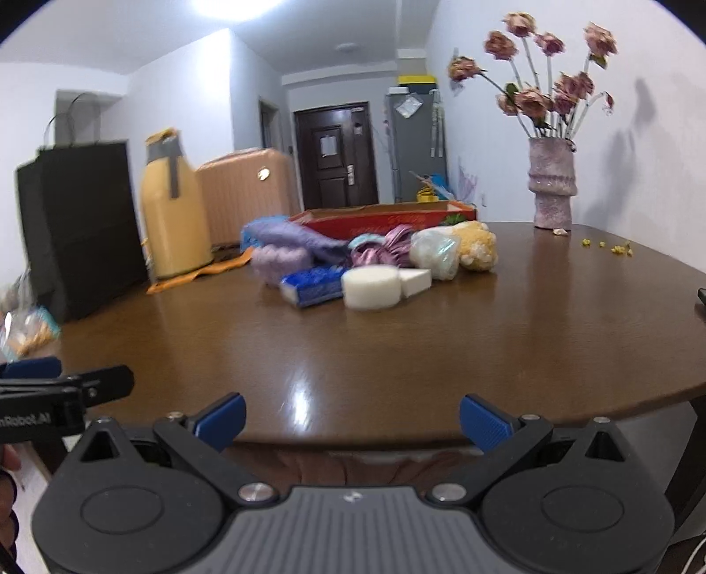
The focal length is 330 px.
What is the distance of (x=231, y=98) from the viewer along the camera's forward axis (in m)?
2.436

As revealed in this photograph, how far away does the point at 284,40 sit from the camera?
269.0 cm

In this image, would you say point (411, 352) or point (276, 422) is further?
point (411, 352)

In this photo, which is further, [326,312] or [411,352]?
[326,312]

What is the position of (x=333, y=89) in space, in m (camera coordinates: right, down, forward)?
(-0.324, -3.459, 4.085)

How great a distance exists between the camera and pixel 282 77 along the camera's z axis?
382.7 centimetres

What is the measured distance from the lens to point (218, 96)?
2375 mm

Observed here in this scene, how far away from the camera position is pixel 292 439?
0.564ft

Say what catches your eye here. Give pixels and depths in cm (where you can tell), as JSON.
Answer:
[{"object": "red box", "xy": [383, 220], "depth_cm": 48.5}, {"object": "wedge sponge", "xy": [416, 281], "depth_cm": 35.6}, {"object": "yellow toy", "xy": [474, 245], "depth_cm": 39.0}, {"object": "plush band", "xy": [278, 260]}, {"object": "round sponge", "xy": [371, 287], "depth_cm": 32.1}, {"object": "pink ribbon", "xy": [388, 245], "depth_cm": 42.3}]

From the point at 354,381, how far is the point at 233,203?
69.6cm

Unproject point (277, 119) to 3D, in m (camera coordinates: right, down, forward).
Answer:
(-1.047, -2.705, 3.793)

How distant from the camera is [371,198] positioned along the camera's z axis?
475.2 cm

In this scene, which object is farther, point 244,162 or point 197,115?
point 197,115

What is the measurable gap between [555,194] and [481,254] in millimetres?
488

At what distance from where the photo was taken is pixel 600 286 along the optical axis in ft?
1.087

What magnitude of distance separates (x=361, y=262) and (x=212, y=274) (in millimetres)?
312

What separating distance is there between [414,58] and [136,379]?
424.0 centimetres

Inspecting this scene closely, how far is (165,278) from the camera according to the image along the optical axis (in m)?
0.595
